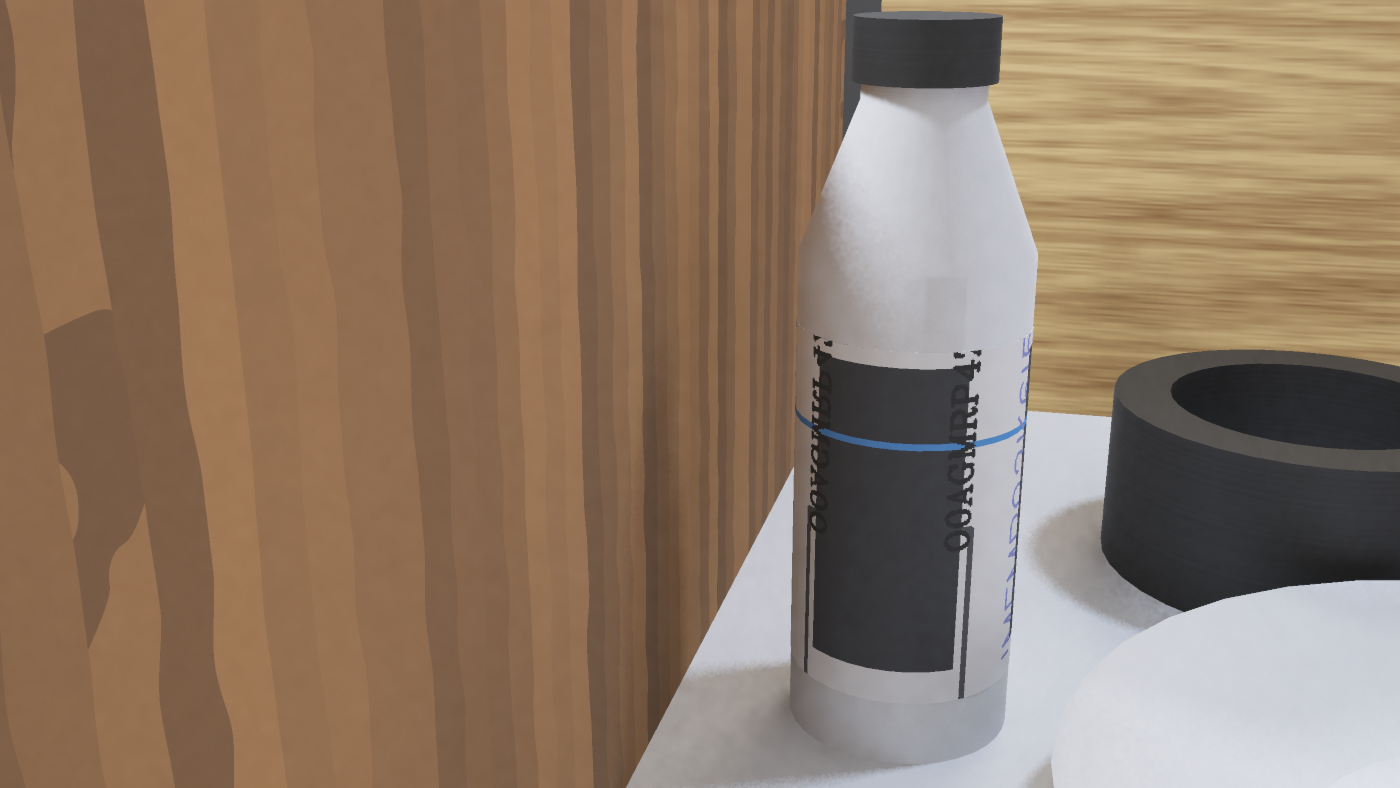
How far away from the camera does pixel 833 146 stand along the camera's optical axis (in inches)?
20.61

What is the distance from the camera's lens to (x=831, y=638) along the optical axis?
314 mm

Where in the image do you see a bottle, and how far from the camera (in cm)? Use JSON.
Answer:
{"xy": [911, 403], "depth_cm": 29.0}

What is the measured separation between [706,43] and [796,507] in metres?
0.11

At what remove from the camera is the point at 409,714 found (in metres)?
0.20

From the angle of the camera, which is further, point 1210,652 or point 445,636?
point 1210,652

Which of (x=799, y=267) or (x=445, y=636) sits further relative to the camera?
(x=799, y=267)

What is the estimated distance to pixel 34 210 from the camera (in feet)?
0.38

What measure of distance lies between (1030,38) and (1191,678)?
1.718 feet

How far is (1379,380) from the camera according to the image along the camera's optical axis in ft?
1.39

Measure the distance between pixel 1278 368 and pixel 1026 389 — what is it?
0.17 m

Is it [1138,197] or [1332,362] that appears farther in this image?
[1138,197]

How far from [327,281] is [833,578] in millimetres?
170

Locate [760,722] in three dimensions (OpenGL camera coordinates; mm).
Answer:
(14, -76, -333)

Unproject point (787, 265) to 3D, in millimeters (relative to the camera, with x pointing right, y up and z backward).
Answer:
(27, 40, -450)

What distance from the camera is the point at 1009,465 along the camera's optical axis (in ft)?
1.00

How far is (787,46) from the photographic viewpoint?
1.390ft

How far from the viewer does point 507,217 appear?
0.22 meters
